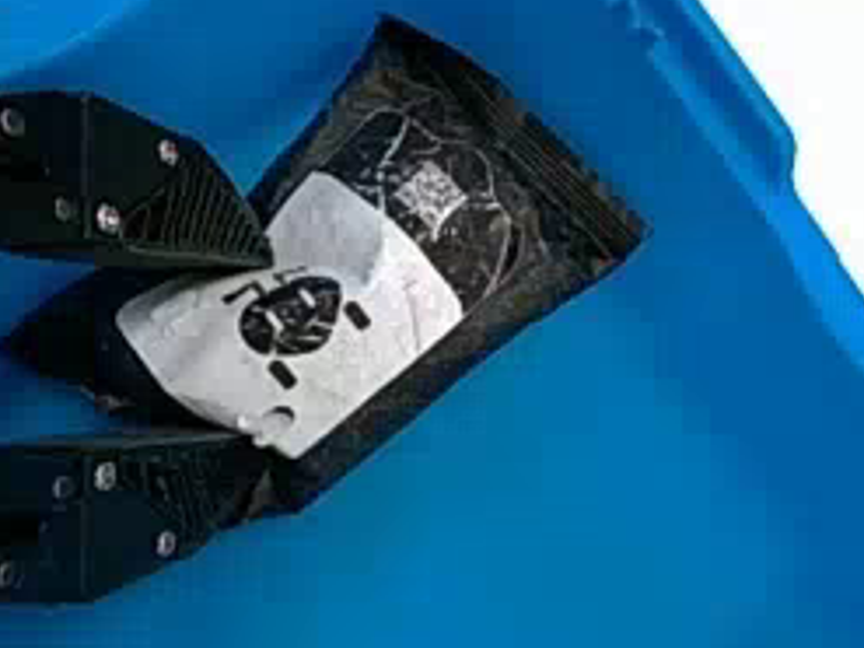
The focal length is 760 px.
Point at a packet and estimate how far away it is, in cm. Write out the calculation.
Location: (393, 246)
Opposite edges: (173, 418), (532, 116)
Apparent span = √((532 - 173)² + (418 - 116)²) = 469 px
Actual span ≈ 11.7 cm
Depth = focal length × actual span / apparent span = 760 × 11.7 / 469 = 19.0 cm
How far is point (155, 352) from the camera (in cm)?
16.4
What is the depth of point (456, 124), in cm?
19.6
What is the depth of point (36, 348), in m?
0.170
